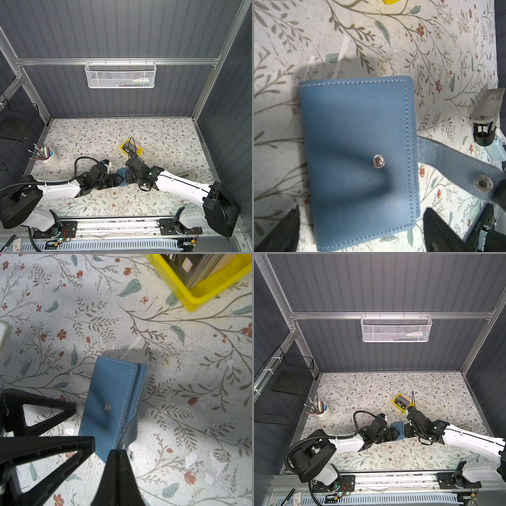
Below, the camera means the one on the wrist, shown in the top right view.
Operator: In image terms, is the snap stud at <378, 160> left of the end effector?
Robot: No
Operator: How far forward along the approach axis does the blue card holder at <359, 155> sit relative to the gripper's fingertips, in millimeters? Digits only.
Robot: 18
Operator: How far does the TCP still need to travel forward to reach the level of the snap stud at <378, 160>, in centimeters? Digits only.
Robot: 1.8
